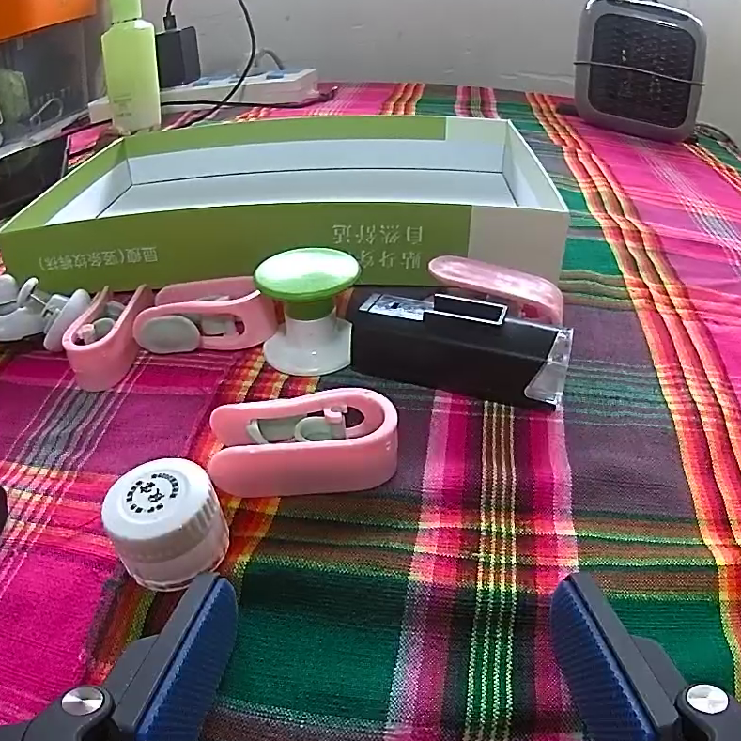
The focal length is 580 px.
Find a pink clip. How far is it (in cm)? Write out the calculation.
Pixel: (290, 446)
Edges: (223, 447), (397, 437)
Span in pixels = √((397 - 223)² + (447 - 437)²) = 174 px
Real span ≈ 4.2 cm
Distance = focal length × real span / span in pixels = 580 × 4.2 / 174 = 14.0 cm
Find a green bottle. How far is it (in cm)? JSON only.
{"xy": [129, 52], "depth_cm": 38.4}
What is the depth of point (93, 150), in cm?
41.2
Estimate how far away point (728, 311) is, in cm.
21.6
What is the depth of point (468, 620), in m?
0.121
